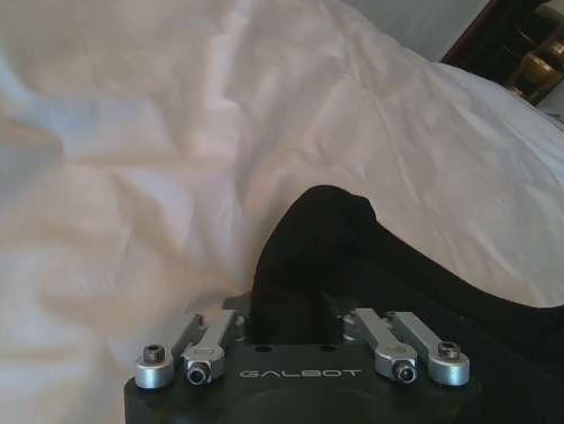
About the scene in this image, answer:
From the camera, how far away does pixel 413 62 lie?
1155 millimetres

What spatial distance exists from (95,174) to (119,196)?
0.020m

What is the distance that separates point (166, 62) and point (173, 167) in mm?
143

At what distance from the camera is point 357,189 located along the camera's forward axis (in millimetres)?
348

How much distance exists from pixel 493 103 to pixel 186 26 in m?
1.141

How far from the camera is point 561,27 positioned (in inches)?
89.62

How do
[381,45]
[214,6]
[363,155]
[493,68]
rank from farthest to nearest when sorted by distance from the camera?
[493,68], [381,45], [214,6], [363,155]

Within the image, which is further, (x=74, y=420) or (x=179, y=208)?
(x=179, y=208)

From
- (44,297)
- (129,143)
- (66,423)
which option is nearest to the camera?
(66,423)

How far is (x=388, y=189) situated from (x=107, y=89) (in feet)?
0.784

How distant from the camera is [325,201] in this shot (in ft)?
0.874

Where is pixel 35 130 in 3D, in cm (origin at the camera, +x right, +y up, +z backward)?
(-11.9, 3.9, -20.7)

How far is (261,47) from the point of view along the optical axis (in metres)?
0.488

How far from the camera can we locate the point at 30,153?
19.9 centimetres

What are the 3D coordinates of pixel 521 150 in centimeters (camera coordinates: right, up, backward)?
(49.0, 12.5, -91.9)

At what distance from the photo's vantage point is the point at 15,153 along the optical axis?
192 millimetres

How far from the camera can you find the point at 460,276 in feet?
1.091

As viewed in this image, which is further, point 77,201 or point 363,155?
point 363,155

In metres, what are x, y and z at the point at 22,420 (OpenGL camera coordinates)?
(-0.074, -0.060, -0.124)

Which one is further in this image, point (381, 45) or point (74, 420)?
point (381, 45)

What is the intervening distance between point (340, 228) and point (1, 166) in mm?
176

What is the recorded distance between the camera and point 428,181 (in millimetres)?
475

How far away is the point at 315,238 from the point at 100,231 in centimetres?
11.3
